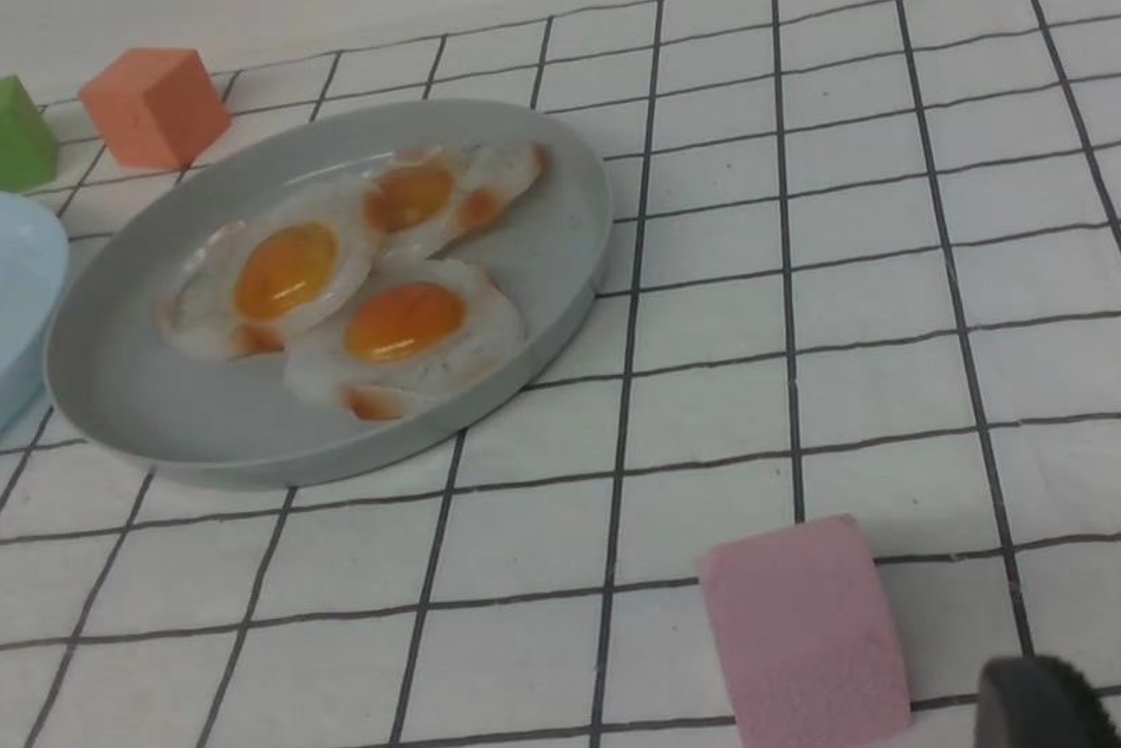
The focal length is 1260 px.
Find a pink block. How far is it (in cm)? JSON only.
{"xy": [810, 640], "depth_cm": 24.7}
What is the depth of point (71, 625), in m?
0.339
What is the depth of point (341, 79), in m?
0.545
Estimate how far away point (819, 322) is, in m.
0.365
